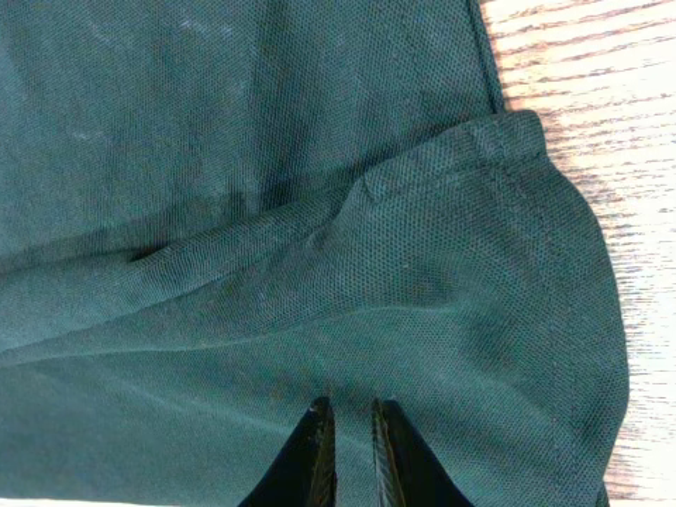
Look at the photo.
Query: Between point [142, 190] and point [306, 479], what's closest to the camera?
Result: point [306, 479]
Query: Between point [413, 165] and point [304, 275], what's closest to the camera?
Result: point [413, 165]
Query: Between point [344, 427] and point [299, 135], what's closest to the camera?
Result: point [299, 135]
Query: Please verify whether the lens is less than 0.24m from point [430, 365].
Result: yes
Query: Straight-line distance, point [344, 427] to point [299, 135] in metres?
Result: 0.097m
